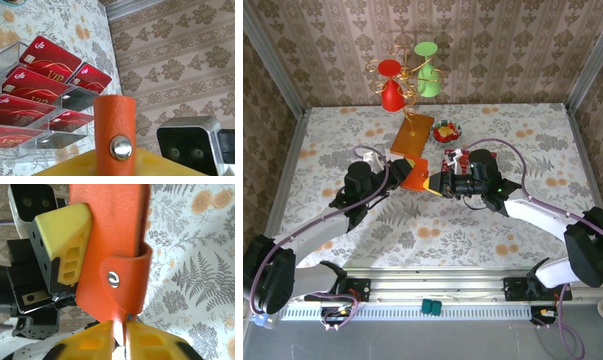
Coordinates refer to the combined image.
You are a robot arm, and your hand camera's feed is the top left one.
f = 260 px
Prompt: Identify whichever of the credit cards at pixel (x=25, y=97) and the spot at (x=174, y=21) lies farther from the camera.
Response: spot at (x=174, y=21)

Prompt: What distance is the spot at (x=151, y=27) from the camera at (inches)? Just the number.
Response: 32.4

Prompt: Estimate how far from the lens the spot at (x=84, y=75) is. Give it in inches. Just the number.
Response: 13.6

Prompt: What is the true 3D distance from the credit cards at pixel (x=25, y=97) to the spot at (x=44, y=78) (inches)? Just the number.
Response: 1.2

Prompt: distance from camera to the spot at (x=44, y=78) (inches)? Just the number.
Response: 10.7

